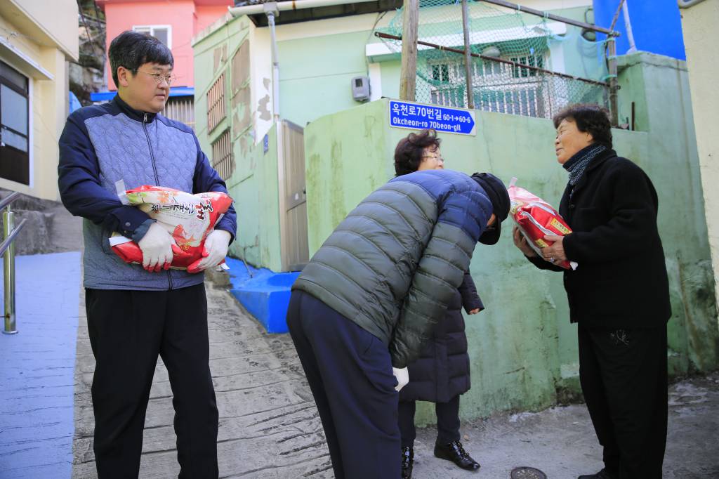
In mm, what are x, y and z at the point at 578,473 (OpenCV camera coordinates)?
(1329, 1418, 2932)

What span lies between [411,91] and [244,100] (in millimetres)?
5036

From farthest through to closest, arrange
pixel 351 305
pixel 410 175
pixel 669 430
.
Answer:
pixel 669 430, pixel 410 175, pixel 351 305

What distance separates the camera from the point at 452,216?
173 cm

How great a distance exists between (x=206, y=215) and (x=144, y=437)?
175 cm

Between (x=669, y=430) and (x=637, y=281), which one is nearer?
(x=637, y=281)

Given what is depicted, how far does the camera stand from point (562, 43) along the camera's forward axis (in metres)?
6.23

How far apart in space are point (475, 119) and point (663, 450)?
255 cm

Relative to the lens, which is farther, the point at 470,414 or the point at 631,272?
the point at 470,414

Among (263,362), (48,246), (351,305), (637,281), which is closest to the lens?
(351,305)

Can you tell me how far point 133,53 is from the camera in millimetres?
2020

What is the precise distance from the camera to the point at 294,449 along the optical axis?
2.98m

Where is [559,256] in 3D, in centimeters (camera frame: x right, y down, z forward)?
(104, 9, 251)

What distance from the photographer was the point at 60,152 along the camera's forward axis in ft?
6.47

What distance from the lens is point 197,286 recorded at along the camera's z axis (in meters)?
2.15

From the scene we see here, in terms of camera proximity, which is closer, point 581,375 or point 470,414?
point 581,375

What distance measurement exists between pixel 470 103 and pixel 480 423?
2524 millimetres

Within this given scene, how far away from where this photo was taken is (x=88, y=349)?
12.6 feet

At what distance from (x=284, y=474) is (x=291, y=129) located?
15.6 feet

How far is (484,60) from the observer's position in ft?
14.6

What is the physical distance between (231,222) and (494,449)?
2373mm

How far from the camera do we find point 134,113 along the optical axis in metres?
2.12

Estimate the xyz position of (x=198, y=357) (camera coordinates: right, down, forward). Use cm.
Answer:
(-68, 50, 205)
